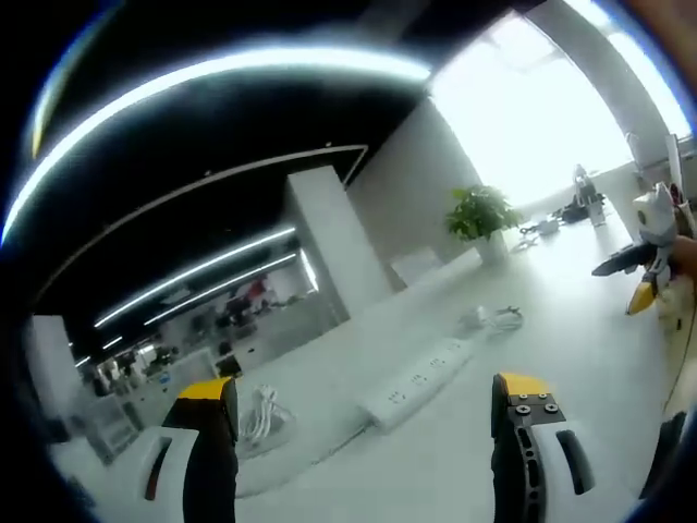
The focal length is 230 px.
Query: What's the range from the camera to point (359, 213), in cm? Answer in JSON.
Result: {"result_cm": 393.5}
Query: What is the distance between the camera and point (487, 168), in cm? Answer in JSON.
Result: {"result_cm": 184.7}
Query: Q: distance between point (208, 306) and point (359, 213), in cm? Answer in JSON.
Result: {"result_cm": 337.2}
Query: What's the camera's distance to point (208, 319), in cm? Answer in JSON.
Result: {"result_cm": 370.5}
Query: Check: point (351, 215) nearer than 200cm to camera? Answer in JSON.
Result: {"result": false}
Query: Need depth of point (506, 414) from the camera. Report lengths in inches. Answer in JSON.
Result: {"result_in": 2.4}
